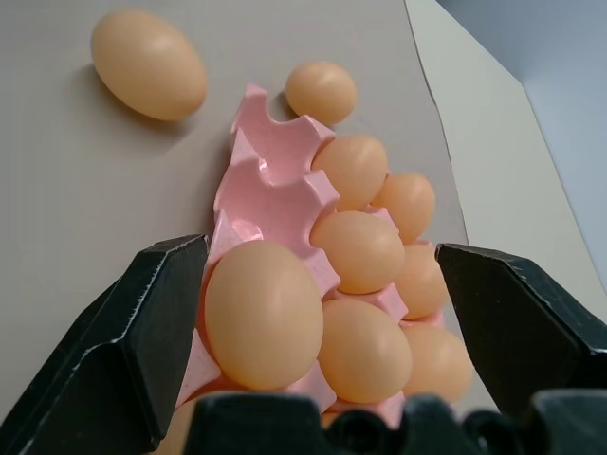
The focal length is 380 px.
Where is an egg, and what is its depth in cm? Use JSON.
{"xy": [146, 62], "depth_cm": 14.9}
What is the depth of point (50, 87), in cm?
15.1
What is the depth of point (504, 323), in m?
0.074
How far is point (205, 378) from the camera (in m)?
0.110
